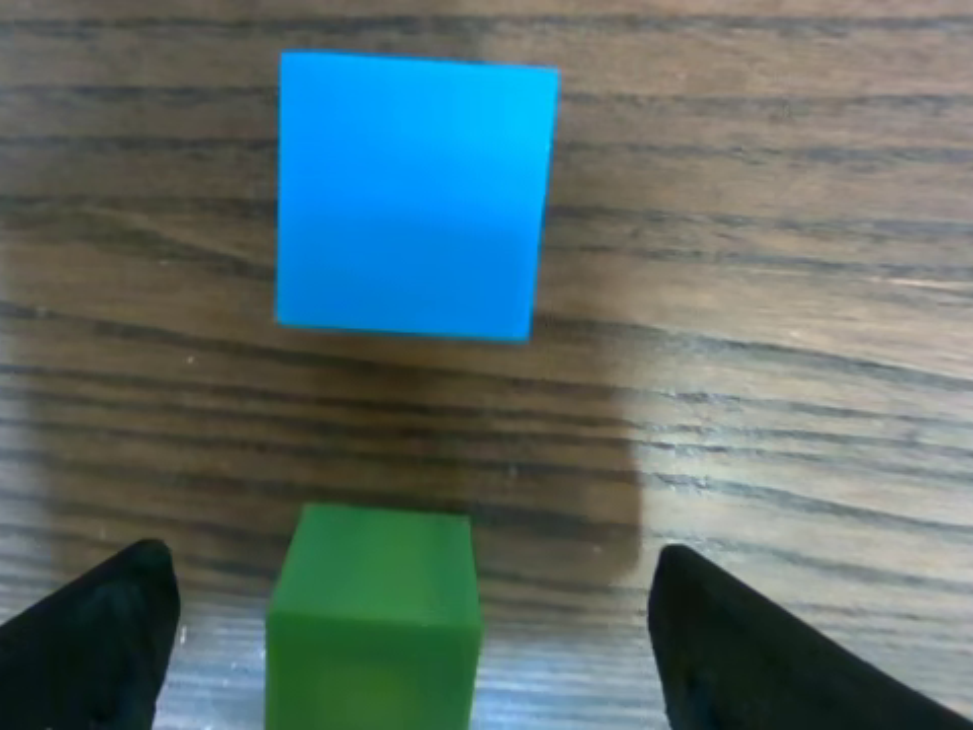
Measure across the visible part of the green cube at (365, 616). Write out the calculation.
Real span ≈ 2.6 cm
Edge pixels: (266, 616), (481, 616)
Apparent span = 481 − 266 = 215 px
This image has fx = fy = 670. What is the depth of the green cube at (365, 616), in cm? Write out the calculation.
Distance = focal length × real span / apparent span = 670 × 2.6 / 215 = 8.1 cm
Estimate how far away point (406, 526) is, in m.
0.10
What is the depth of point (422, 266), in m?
0.07
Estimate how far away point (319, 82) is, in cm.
6.4
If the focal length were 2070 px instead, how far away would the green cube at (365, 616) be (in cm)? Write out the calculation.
Distance = focal length × real span / apparent span = 2070 × 2.6 / 215 = 25.0 cm
